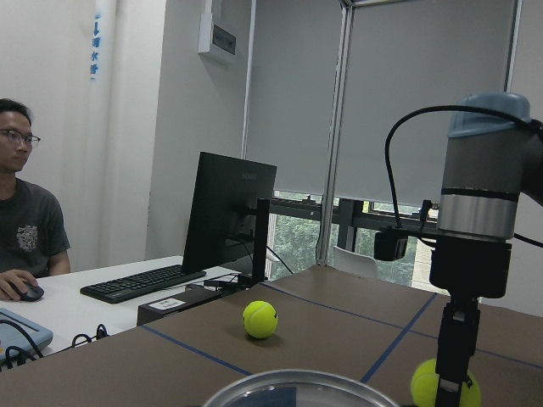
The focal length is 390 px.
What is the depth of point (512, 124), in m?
0.384
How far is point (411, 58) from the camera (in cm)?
242.1
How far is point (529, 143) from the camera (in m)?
0.389
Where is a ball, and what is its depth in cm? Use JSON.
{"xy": [260, 320], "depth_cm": 72.2}
